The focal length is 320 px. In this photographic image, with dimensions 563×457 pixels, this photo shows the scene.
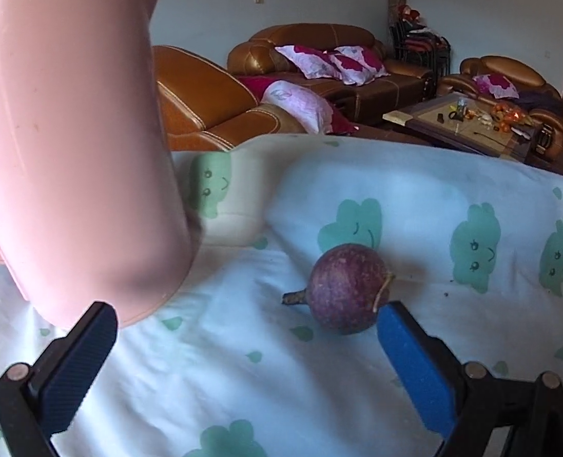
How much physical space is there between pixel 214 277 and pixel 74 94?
144 millimetres

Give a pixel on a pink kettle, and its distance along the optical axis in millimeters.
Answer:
(50, 131), 100 millimeters

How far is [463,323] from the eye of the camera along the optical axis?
0.175 m

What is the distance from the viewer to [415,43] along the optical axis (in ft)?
10.162

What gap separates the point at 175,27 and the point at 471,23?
11.831ft

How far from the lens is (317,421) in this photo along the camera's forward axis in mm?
130

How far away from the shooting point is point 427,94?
2926 millimetres

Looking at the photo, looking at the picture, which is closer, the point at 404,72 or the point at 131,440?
the point at 131,440

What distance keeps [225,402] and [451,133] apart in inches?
62.97

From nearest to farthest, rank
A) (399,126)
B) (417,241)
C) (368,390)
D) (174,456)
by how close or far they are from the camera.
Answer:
(174,456)
(368,390)
(417,241)
(399,126)

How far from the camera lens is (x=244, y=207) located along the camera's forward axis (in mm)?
233

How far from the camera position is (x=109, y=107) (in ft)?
0.386

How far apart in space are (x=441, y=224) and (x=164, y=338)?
7.70 inches

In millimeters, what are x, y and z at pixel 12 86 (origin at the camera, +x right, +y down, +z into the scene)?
(-105, -56, 80)

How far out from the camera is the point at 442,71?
329.4cm

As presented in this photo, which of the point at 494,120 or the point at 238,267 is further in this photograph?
the point at 494,120

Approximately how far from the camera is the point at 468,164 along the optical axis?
0.216 m

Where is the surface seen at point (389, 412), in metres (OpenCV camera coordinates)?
(0.057, 0.093, 0.133)

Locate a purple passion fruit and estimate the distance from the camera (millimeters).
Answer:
(349,289), 149 millimeters
